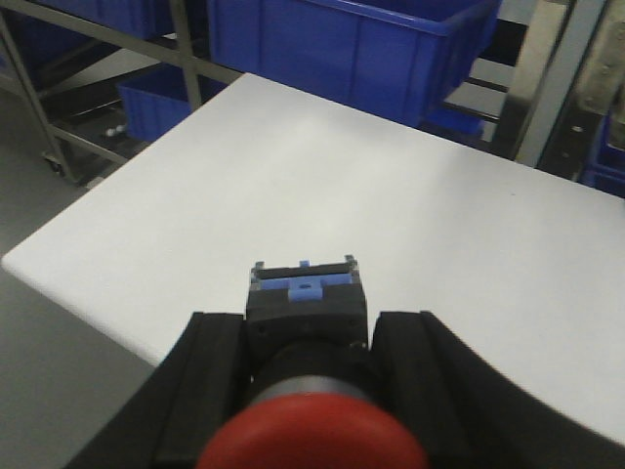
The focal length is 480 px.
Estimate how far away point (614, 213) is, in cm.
62.2
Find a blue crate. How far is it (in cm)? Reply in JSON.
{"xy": [387, 59], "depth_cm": 79.3}
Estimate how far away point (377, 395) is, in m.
0.093
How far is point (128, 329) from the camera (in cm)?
49.4
